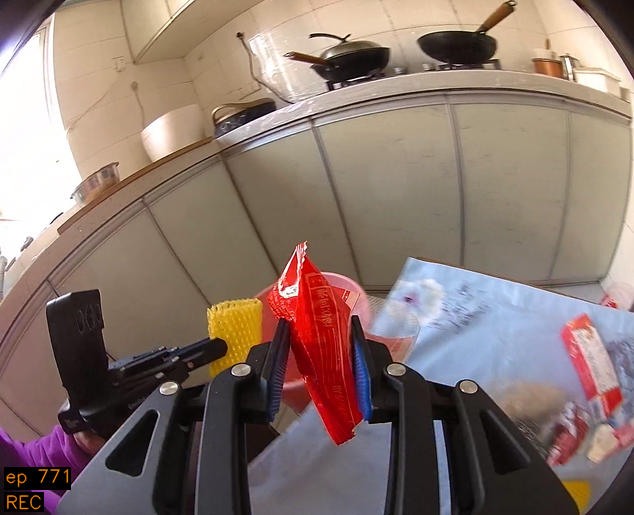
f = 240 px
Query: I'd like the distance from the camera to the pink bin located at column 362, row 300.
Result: In camera coordinates, the pink bin located at column 362, row 300 has a depth of 342 mm.
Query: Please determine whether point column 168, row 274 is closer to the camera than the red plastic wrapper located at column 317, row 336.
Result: nope
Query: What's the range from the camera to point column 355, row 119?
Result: Point column 355, row 119 appears at a camera distance of 598 mm.
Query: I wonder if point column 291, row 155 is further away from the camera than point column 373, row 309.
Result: yep
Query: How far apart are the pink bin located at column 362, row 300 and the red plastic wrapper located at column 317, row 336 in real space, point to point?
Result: Taking depth into account, the pink bin located at column 362, row 300 and the red plastic wrapper located at column 317, row 336 are 252 mm apart.
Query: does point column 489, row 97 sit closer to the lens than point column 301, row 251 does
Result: nope
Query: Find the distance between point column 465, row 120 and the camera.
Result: In camera coordinates, point column 465, row 120 has a depth of 478 mm.
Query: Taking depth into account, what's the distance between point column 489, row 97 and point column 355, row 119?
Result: The estimated distance from point column 355, row 119 to point column 489, row 97 is 394 mm.
